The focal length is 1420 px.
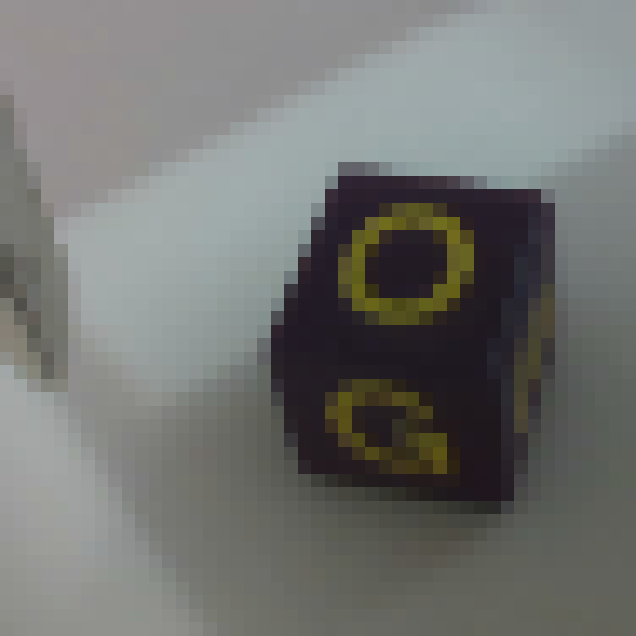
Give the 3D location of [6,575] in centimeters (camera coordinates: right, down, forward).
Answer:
(-4.8, 4.0, 22.5)

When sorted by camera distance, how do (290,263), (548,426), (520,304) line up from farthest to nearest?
(290,263), (548,426), (520,304)

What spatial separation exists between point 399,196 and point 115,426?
6.3 cm

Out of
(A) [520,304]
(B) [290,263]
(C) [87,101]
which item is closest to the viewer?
(A) [520,304]

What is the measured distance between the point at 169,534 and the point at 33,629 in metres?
0.024

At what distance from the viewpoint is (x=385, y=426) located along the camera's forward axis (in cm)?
21.1

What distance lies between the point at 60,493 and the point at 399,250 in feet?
0.226

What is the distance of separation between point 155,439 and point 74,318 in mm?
32

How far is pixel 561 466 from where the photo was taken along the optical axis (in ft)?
0.742

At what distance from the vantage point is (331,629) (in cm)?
21.3

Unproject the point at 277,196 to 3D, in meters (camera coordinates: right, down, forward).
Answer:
(-0.008, -0.023, 0.272)

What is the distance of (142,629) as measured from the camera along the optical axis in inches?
8.51

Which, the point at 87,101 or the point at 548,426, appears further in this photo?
the point at 87,101

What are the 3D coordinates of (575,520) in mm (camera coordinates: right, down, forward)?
(40, 32, 219)

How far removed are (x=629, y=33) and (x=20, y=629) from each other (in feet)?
0.552

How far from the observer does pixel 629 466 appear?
0.737 feet

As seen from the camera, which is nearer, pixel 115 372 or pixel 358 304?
pixel 358 304

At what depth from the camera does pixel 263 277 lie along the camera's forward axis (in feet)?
0.850

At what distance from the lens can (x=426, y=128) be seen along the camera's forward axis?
28.0 cm

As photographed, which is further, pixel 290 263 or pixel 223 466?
pixel 290 263

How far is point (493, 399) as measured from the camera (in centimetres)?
20.1

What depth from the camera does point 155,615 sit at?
0.714 ft
